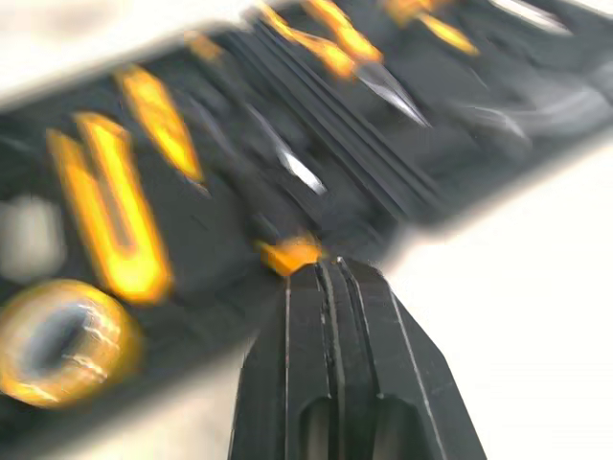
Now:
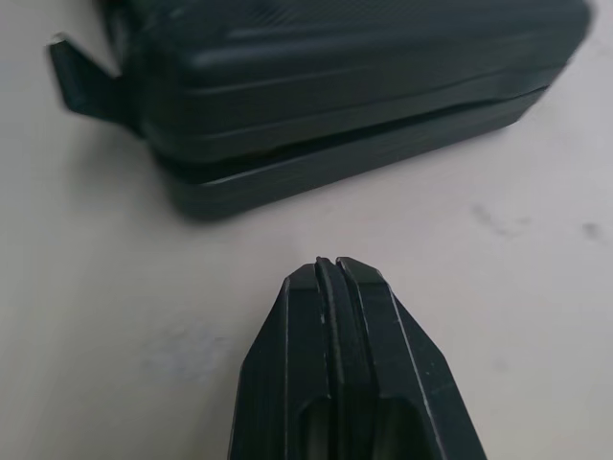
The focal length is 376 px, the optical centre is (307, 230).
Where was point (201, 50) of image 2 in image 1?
moved
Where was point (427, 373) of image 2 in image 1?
on the gripper
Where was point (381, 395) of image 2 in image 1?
on the gripper
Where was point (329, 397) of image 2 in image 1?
on the gripper
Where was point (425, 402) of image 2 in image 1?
on the gripper
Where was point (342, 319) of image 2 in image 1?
on the gripper
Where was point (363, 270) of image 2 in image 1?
on the gripper
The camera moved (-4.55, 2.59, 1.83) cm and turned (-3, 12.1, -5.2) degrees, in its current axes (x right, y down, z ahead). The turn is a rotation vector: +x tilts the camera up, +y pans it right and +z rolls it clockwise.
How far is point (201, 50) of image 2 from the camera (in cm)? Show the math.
Match in image 1: it moved, so can't triangulate
Depth ≈ 8.4 cm
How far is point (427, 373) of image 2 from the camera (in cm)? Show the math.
Match in image 1: it moves with the camera, so can't triangulate
Depth ≈ 5.9 cm
